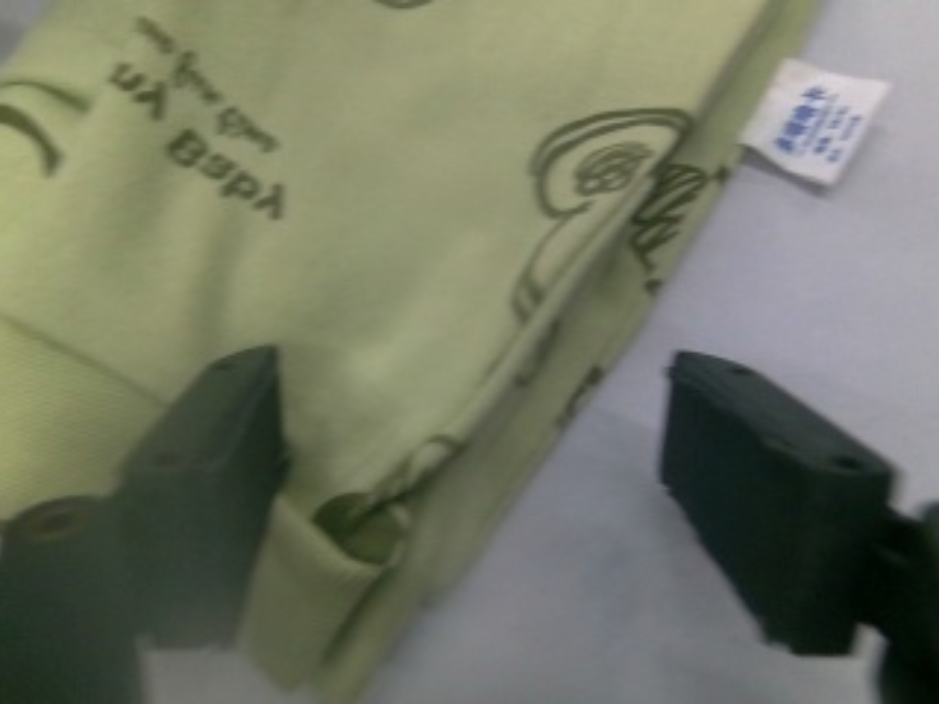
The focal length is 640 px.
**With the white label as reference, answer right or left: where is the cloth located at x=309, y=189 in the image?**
left

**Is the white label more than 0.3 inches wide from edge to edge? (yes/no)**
yes

